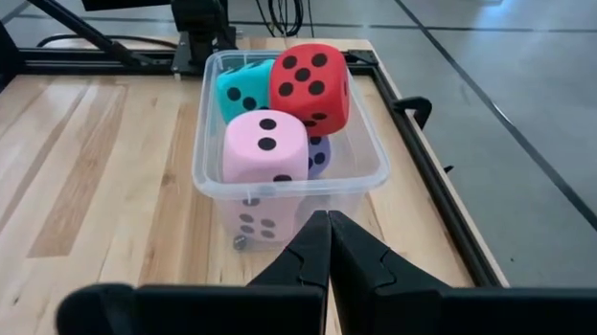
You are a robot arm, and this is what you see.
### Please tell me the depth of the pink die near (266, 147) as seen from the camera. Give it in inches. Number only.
11.2

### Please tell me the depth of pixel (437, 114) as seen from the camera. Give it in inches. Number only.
82.0

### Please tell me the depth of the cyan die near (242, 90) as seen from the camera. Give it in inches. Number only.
14.8

